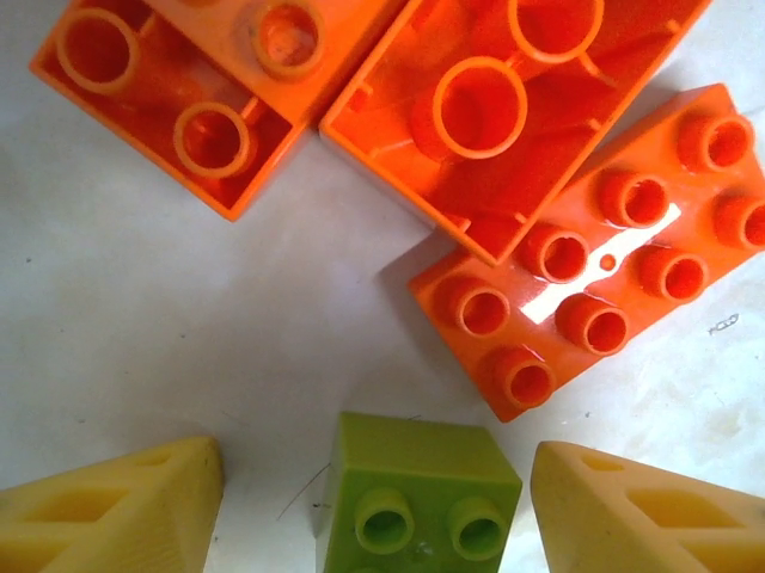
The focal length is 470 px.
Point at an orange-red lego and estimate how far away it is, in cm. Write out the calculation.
Location: (660, 215)
Edges: (457, 356), (752, 151)
Span in the image = √((752 - 457)² + (356 - 151)²) = 359 px
Physical span ≈ 5.9 cm
Distance = focal length × physical span / span in the image = 470 × 5.9 / 359 = 7.7 cm
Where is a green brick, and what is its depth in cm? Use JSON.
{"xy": [421, 498], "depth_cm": 7.8}
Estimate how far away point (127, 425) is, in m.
0.091
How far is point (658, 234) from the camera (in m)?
0.083
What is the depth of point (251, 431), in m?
0.093
